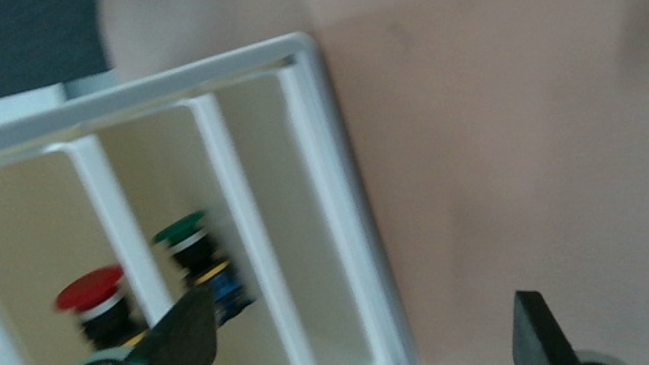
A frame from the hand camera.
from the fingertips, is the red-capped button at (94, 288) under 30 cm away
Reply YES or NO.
YES
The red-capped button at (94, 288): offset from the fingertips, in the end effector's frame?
16.9 cm to the left / 4.5 cm down / 13.1 cm forward
